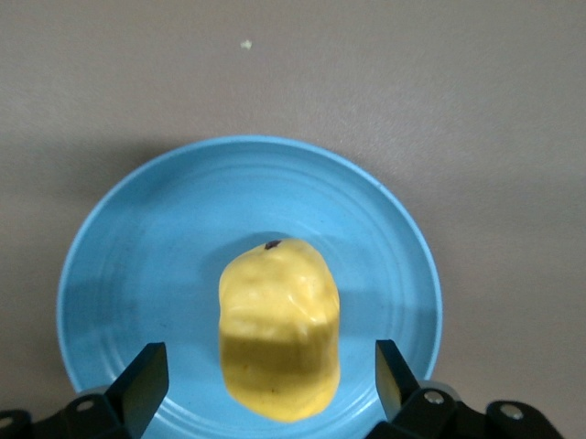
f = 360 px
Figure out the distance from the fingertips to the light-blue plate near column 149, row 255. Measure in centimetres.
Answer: Approximately 8.1 centimetres.
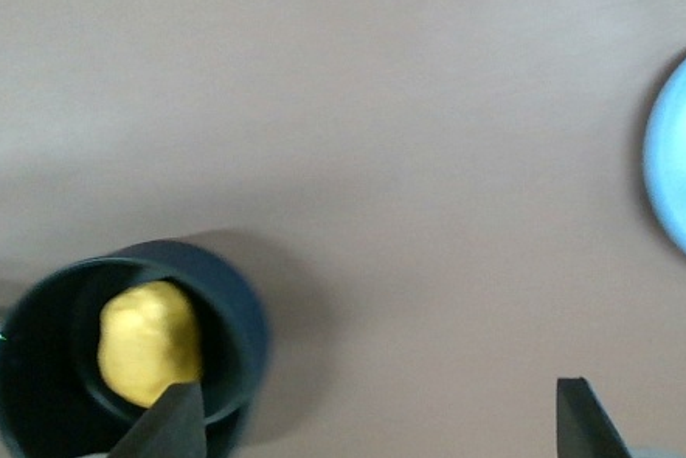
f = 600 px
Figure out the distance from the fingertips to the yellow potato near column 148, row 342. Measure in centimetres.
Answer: Approximately 31.4 centimetres.
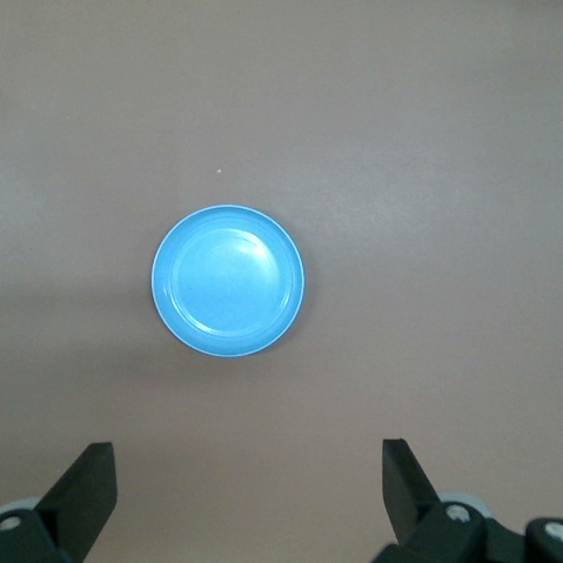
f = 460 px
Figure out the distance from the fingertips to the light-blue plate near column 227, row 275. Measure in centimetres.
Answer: Approximately 44.5 centimetres.
